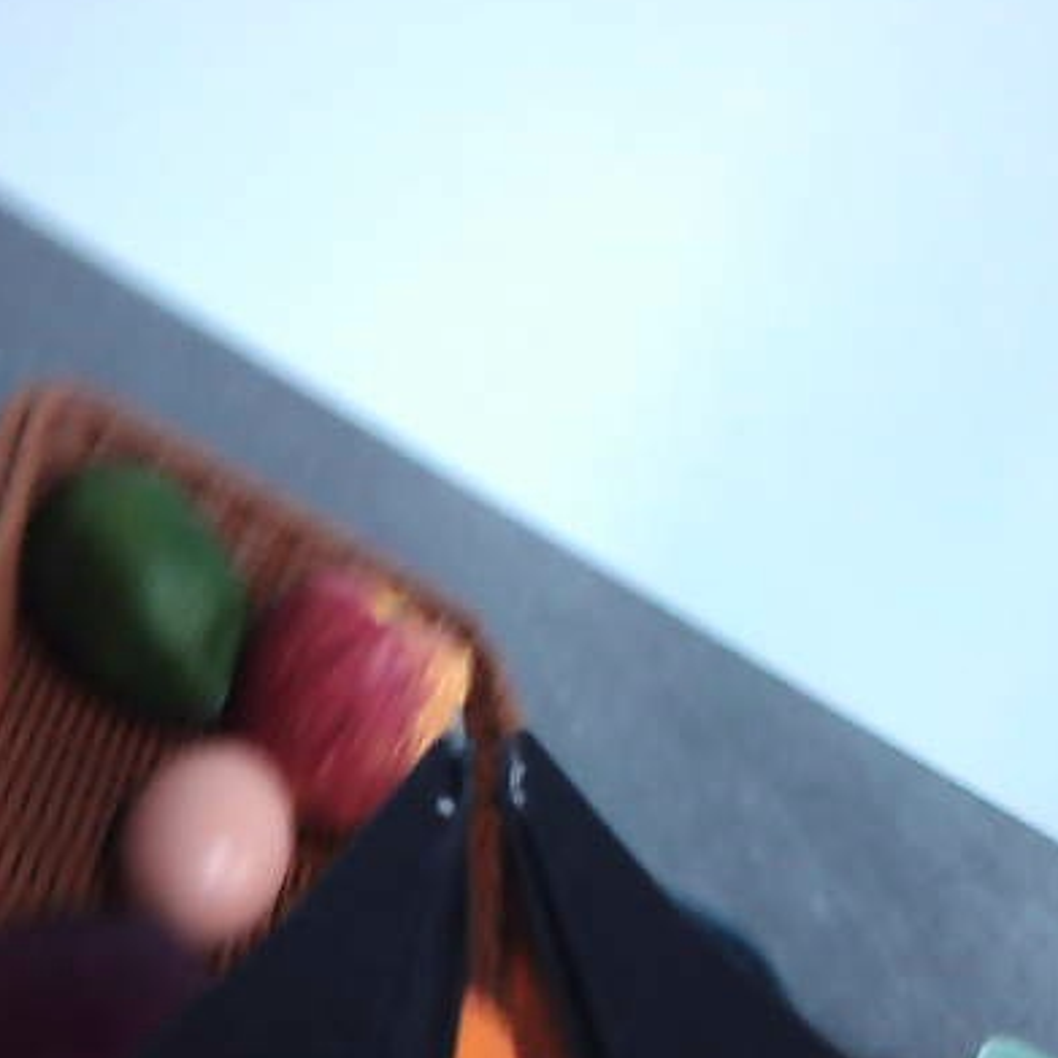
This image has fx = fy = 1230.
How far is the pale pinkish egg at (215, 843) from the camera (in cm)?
31.5
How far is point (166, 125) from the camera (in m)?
0.676
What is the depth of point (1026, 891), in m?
0.915
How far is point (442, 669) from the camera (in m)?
0.382
